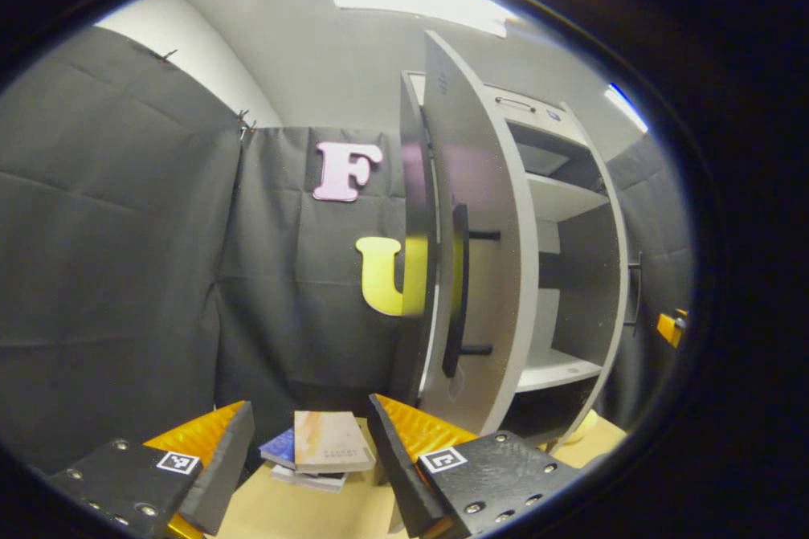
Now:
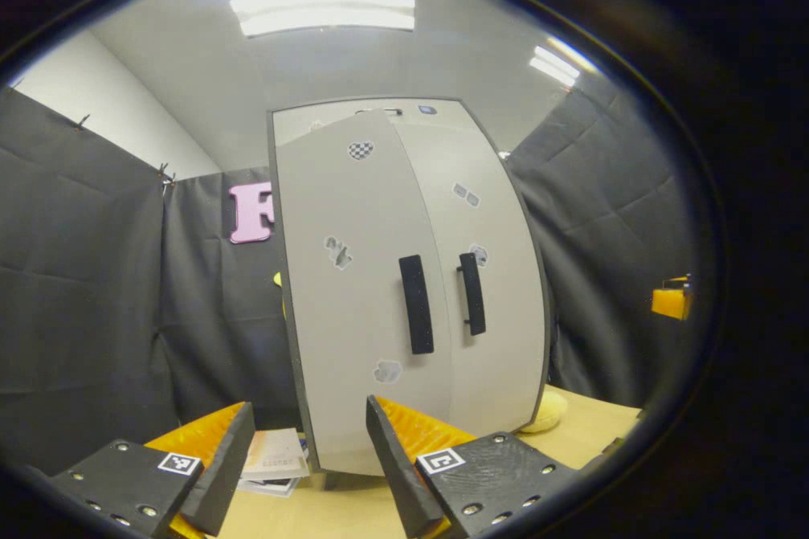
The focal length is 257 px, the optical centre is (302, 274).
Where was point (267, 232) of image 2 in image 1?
[353, 194]
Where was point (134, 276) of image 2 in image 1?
[200, 218]
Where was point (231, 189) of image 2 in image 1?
[320, 144]
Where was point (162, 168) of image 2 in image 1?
[242, 114]
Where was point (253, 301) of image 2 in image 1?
[329, 264]
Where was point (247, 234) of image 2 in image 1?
[332, 192]
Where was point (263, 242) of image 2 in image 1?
[348, 203]
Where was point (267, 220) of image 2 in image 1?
[356, 182]
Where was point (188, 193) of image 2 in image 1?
[270, 141]
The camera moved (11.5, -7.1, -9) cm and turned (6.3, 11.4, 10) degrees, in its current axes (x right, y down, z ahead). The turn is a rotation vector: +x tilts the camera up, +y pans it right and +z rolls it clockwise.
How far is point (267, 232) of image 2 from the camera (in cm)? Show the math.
In image 1: (353, 194)
Lens distortion: too large to triangulate
Depth ≈ 113.4 cm
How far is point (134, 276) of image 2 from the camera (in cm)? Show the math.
In image 1: (200, 218)
Lens distortion: too large to triangulate
Depth ≈ 91.1 cm
